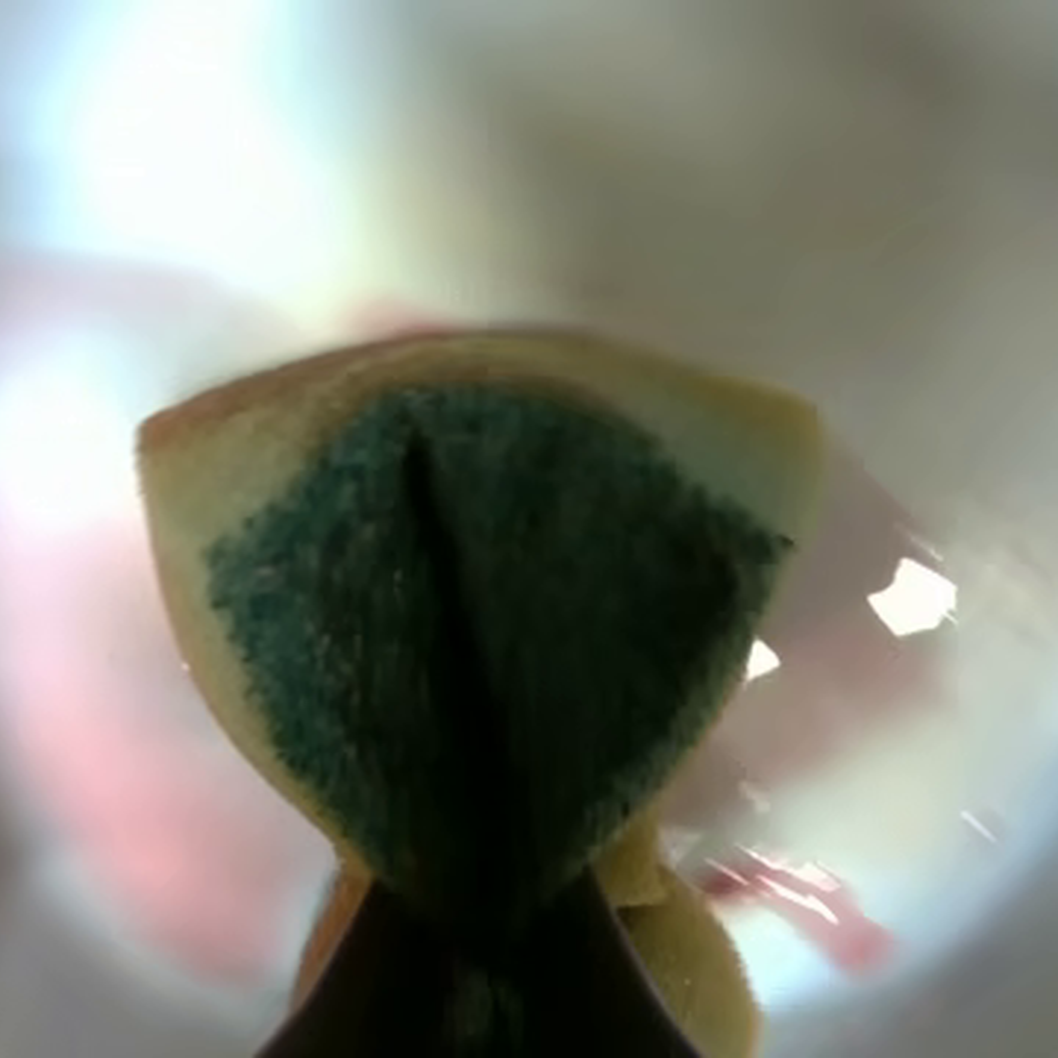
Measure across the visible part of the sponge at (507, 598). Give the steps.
Actual span ≈ 4.8 cm
Edge pixels: (455, 336), (566, 890)
Span in pixels = √((566 − 455)² + (890 − 336)²) = 565 px
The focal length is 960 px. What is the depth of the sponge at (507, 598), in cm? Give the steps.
Distance from the camera = focal length × actual span / span in pixels = 960 × 4.8 / 565 = 8.2 cm
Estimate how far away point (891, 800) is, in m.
0.120
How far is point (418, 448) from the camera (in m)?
0.081
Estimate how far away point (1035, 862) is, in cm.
12.8
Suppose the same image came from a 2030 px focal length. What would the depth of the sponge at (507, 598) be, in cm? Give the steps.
Distance from the camera = focal length × actual span / span in pixels = 2030 × 4.8 / 565 = 17.2 cm
